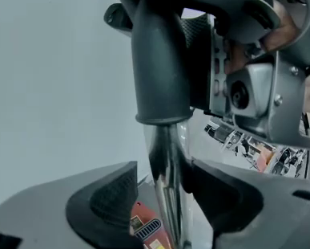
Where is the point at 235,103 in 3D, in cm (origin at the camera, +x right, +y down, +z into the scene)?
(5.1, -1.2, 6.6)

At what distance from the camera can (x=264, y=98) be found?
48 mm

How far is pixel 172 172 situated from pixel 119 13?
122 millimetres

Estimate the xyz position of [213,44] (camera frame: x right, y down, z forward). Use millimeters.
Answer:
(45, -62, 75)

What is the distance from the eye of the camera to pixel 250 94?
0.167ft

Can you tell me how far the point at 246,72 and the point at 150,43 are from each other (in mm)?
56

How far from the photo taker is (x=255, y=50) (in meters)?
0.056

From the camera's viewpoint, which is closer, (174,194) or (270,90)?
(270,90)

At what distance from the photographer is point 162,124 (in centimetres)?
7.3

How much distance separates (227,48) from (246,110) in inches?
2.15

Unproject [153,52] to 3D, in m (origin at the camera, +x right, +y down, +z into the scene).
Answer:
(-0.002, -0.040, 0.060)

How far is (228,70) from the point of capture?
0.080 metres

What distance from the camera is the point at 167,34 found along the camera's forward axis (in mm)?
57

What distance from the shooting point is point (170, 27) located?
56 mm

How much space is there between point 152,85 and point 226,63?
0.065 meters

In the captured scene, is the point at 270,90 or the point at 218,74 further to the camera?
the point at 218,74

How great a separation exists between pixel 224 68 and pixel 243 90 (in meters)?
0.036

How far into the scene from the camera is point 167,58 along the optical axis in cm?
6.1

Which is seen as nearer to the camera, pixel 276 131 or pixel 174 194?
pixel 276 131

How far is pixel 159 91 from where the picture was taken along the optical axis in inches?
2.64
